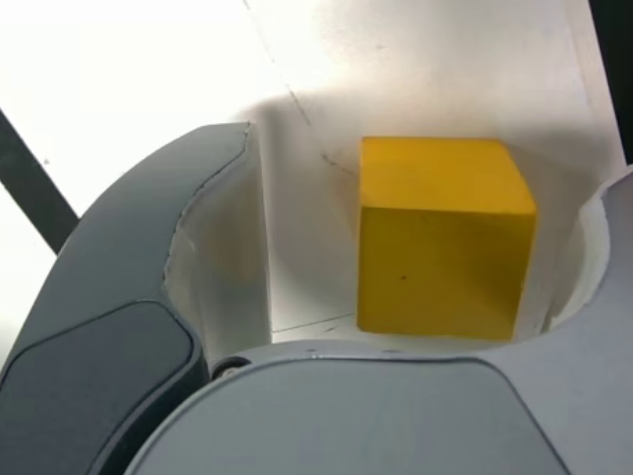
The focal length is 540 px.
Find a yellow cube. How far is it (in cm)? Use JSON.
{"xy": [445, 238], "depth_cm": 12.7}
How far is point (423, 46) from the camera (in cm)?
14.5
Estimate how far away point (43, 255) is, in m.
0.209
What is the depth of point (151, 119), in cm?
17.2
